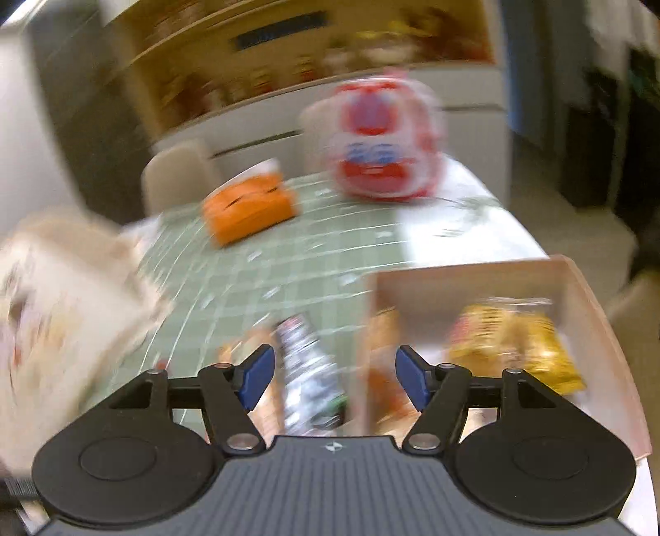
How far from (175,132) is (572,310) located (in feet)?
5.391

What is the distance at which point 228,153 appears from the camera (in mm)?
1313

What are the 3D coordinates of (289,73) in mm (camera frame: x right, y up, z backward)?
(-226, 1027, -1282)

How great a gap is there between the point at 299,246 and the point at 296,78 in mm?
1275

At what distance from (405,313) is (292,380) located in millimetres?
122

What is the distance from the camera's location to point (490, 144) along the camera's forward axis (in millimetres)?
1156

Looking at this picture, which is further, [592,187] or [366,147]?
[592,187]

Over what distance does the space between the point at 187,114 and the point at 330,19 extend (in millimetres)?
926

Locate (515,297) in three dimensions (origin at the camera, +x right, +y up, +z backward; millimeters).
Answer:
(169, -18, -252)

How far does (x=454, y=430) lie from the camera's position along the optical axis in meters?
0.060

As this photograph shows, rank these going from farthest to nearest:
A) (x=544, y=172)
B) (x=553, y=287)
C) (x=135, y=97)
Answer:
(x=544, y=172)
(x=135, y=97)
(x=553, y=287)

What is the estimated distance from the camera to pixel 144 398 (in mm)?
73

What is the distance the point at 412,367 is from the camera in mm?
107

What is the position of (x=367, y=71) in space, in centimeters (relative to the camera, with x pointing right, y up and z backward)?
(14.5, 90.4, -111.4)

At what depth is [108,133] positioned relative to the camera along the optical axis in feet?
4.239

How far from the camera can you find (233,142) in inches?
50.92

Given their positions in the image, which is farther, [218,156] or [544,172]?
[544,172]

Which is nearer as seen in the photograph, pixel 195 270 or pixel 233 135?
pixel 195 270

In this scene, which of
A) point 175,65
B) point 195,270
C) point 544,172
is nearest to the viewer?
point 195,270

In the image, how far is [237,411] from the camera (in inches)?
2.65

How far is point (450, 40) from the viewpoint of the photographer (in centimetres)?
107.3

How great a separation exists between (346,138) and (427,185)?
15.1 cm

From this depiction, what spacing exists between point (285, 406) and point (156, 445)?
0.692 ft
